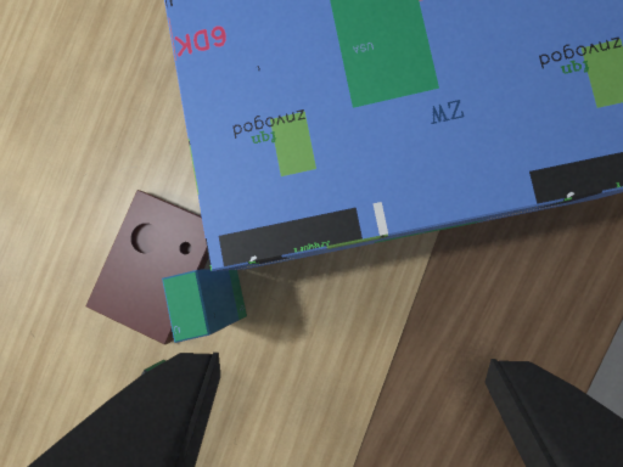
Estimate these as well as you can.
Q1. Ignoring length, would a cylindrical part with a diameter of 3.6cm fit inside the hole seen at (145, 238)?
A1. No

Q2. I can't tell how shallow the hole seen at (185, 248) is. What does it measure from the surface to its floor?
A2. ~0.6cm

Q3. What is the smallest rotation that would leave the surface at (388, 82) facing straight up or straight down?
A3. ~0 deg

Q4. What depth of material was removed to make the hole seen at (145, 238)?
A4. ~0.4cm

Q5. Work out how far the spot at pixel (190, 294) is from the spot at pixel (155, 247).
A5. ~7.5cm

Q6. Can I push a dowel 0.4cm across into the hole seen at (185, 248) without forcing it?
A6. Yes

